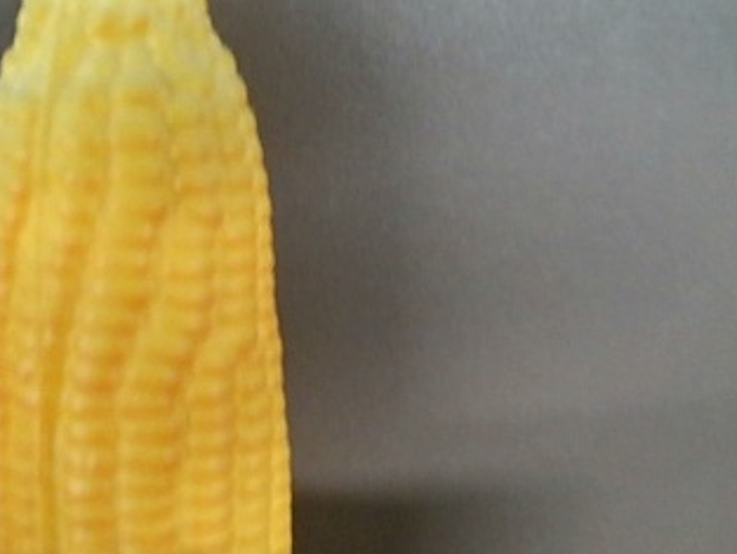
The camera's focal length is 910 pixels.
Along the camera's viewing axis, point (481, 409) is 172 mm out.
The straight-line distance between point (177, 376) and point (603, 383) is 85 mm.
A string stretched from point (481, 409) to point (396, 312) would measure 25 mm.
A string stretched from point (321, 484) to point (709, 383) would measure 74 mm.
The scene depth at point (396, 312) is 165 mm.
